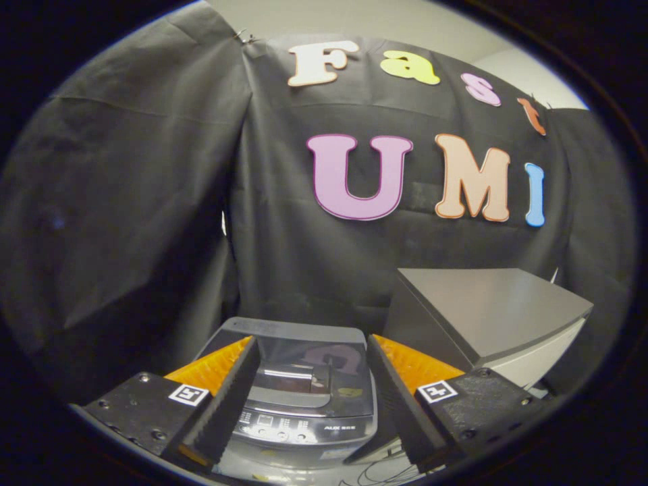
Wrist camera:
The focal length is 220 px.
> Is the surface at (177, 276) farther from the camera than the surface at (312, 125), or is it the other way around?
The surface at (312, 125)
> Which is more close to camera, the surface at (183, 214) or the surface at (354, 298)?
The surface at (183, 214)
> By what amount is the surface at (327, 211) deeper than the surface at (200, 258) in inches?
3.7 inches
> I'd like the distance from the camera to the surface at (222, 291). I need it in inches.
22.5 inches
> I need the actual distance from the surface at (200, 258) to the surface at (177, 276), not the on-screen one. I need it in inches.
3.9 inches
